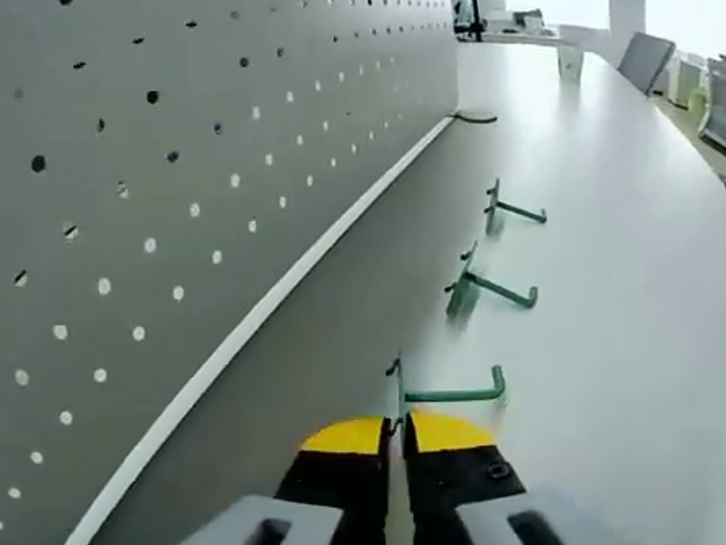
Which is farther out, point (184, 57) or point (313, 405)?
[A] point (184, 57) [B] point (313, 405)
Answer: [B] point (313, 405)
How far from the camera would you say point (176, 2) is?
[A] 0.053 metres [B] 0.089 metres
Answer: [B] 0.089 metres
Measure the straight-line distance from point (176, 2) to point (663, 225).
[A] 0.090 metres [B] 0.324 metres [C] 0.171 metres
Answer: [B] 0.324 metres
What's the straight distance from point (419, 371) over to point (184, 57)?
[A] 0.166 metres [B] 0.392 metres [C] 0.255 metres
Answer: [A] 0.166 metres
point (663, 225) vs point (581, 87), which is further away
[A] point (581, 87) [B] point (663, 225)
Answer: [A] point (581, 87)
